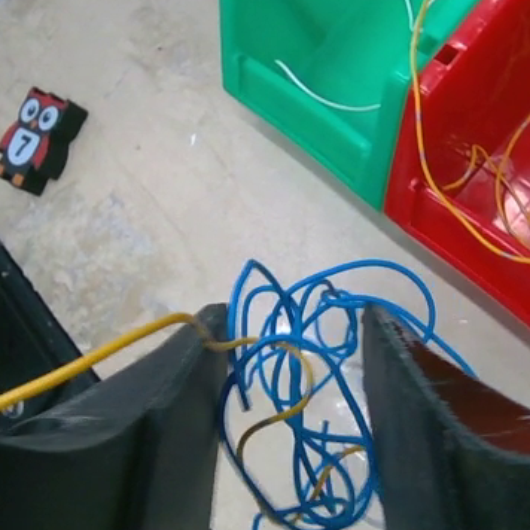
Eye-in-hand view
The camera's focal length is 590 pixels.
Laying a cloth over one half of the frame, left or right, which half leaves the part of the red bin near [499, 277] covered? Right
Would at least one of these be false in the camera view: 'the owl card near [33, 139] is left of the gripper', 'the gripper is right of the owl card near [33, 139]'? No
